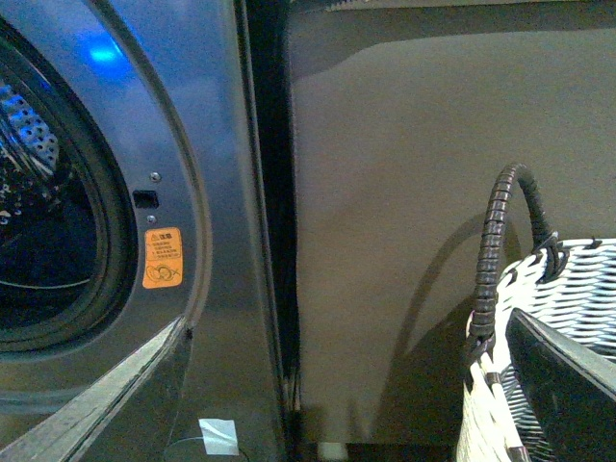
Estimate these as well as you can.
Estimate the distance from the fingertips to the white woven basket at (568, 319).
A) 618 millimeters B) 338 millimeters C) 1131 millimeters D) 2071 millimeters
B
Left or right of the gripper: the washer at (165, 144)?
A) right B) left
B
Tell me the along-axis distance from the gripper's tips to the washer at (165, 144).
A) 384 millimeters B) 194 millimeters C) 757 millimeters
B
